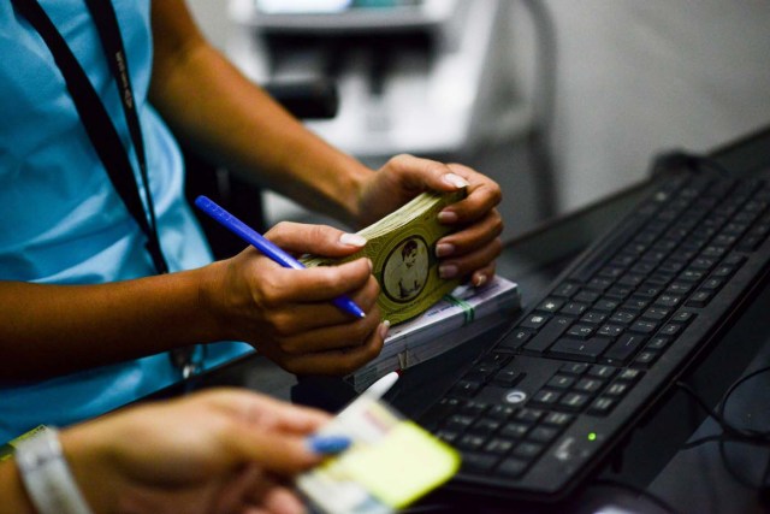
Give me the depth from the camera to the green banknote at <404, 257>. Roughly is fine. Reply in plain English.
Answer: From the lens, the green banknote at <404, 257> is about 83cm away.
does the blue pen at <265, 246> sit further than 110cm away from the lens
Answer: no
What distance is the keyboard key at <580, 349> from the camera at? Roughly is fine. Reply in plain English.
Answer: Looking through the camera, the keyboard key at <580, 349> is about 77cm away.
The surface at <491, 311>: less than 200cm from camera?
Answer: yes
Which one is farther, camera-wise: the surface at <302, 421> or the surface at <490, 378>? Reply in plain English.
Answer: From the camera's viewpoint, the farther of the surface at <302, 421> and the surface at <490, 378> is the surface at <490, 378>.
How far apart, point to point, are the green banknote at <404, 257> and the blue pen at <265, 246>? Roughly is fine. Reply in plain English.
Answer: The actual distance between the green banknote at <404, 257> and the blue pen at <265, 246> is close to 9cm.
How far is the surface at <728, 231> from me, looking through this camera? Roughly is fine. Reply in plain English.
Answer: From the viewpoint of this photo, the surface at <728, 231> is 88cm away.
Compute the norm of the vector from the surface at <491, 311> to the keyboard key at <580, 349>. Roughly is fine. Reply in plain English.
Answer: The estimated distance from the keyboard key at <580, 349> to the surface at <491, 311> is 9cm.
